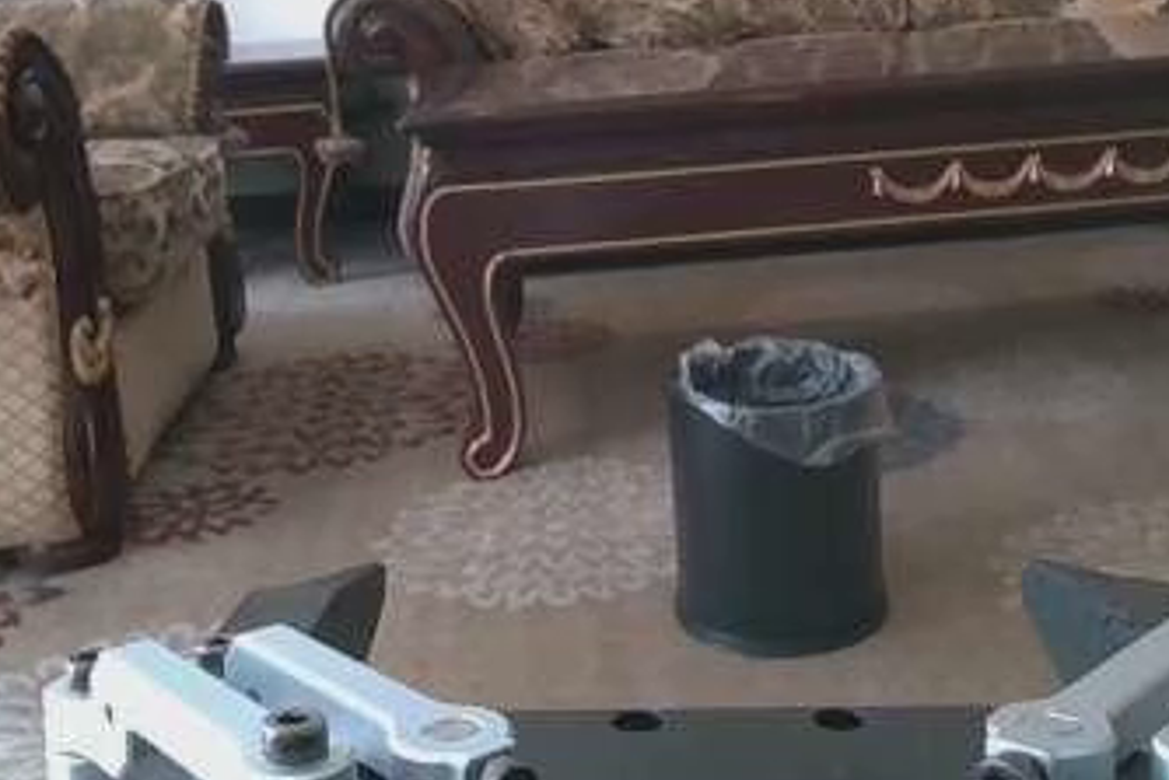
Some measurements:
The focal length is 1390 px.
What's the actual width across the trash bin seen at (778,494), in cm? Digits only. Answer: 20.7
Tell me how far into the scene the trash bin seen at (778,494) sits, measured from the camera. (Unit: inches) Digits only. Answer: 52.6
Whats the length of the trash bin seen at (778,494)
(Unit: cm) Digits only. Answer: 34.3
